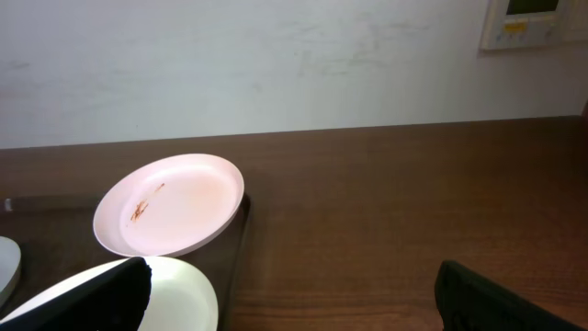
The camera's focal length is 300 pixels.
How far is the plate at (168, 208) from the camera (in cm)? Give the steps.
Actual size ≈ 18.0 cm
Opposite edges: (98, 205), (238, 205)
Size in the image = 238 - 98 = 140 px
Distance = focal length × actual size / size in the image = 300 × 18.0 / 140 = 38.6 cm
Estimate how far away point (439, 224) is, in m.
0.353
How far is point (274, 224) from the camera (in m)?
0.373
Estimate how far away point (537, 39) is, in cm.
52.7
